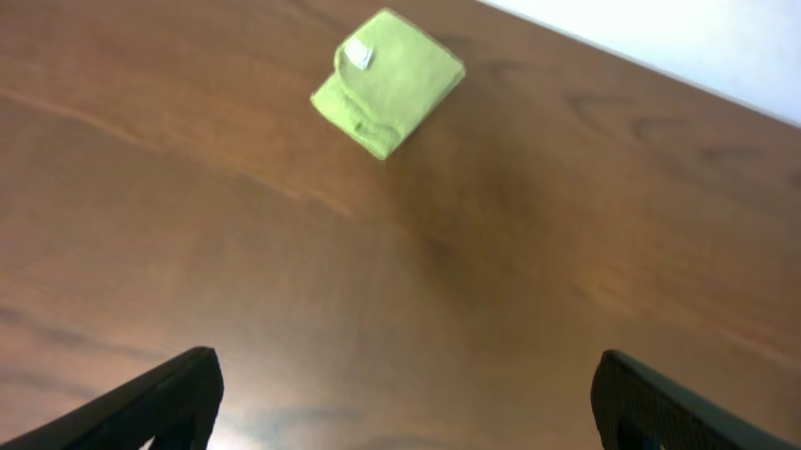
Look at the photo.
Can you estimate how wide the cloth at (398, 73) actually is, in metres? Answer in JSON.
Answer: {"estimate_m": 0.115}
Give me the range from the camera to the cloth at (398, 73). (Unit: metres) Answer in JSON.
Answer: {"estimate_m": 0.455}
